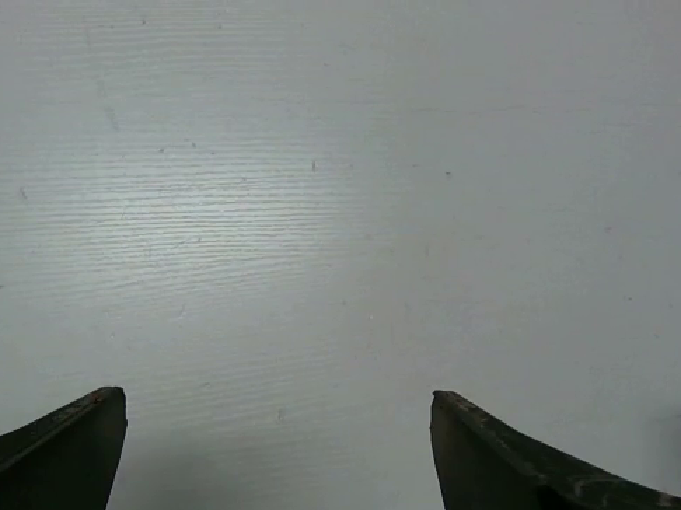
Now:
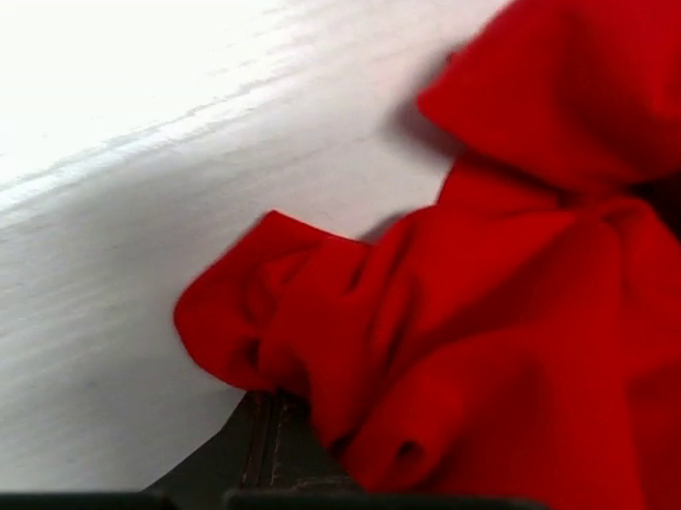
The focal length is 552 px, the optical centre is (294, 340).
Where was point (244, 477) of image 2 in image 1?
on the gripper
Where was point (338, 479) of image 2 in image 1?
on the gripper
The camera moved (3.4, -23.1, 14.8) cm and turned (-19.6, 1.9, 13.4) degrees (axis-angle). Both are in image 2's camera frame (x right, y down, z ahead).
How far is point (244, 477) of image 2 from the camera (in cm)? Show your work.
Same point in image 1: it moves with the camera, so can't triangulate
Depth ≈ 8.7 cm
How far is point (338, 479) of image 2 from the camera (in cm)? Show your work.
Same point in image 1: it moves with the camera, so can't triangulate
Depth ≈ 8.6 cm
